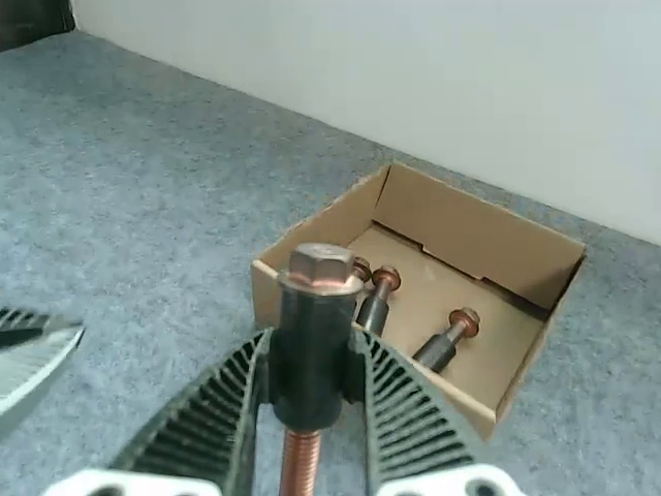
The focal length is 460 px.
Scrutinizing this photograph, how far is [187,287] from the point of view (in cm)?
31.4

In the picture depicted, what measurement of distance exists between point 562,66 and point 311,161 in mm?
227

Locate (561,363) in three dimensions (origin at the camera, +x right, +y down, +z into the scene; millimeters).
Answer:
(139, 73, 297)

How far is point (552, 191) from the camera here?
429 mm

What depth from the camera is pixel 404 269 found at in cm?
34.4

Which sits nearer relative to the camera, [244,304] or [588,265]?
[244,304]

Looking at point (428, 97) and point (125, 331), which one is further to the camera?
point (428, 97)

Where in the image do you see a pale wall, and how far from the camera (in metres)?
(414, 83), 0.442 metres

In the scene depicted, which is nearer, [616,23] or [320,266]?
[320,266]

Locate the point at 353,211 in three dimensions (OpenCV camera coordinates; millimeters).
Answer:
(9, -28, 346)

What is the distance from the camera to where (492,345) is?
0.299 meters

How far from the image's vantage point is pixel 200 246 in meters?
0.345

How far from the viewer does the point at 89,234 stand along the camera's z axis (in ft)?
1.129

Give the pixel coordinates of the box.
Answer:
(475, 231)

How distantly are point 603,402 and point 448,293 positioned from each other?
11.2 centimetres

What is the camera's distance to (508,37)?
1.252 ft

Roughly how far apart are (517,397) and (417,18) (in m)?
0.322

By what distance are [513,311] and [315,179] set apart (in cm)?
20.7

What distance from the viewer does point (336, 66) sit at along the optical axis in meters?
0.475
